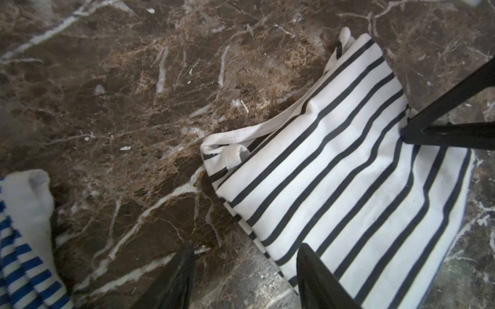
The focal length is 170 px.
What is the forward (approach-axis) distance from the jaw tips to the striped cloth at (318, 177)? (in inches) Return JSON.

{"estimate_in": 2.2}

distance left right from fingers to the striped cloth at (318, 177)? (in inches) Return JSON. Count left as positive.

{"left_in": -2.3}

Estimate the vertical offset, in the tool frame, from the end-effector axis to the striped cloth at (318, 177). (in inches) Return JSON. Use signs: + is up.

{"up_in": 0.3}

